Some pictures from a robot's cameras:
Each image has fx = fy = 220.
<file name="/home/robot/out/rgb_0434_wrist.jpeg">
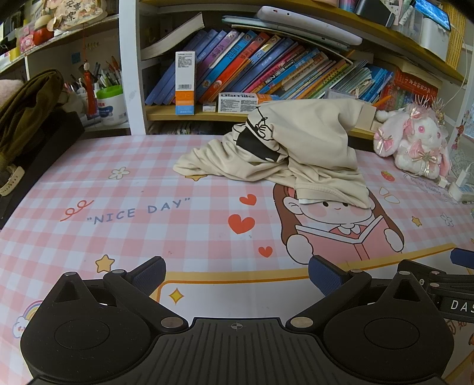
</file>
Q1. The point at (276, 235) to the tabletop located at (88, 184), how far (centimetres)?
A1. Just about 30 cm.

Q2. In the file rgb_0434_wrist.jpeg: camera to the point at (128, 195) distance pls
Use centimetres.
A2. Roughly 29 cm from the viewpoint.

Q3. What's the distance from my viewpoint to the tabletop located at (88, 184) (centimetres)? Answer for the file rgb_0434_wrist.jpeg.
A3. Its depth is about 30 cm.

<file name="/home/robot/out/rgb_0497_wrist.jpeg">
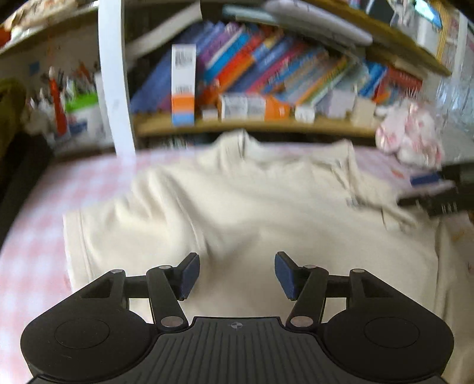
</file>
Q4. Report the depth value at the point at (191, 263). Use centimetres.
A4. Roughly 12 cm from the viewpoint.

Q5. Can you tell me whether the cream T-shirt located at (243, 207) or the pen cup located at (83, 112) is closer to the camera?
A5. the cream T-shirt

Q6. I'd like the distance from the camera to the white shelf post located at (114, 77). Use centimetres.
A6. The camera is 27 cm from the white shelf post located at (114, 77).

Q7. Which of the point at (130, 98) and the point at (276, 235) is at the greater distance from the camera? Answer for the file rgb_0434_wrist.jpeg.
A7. It would be the point at (130, 98).

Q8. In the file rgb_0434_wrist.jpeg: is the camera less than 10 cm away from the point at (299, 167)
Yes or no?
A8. No

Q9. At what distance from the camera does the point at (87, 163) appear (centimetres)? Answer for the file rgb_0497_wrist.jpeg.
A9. The depth is 33 cm.

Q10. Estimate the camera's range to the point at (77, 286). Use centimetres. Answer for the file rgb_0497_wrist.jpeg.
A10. Around 16 cm.

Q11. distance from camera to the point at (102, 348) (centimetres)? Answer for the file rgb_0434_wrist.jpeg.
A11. About 4 cm.

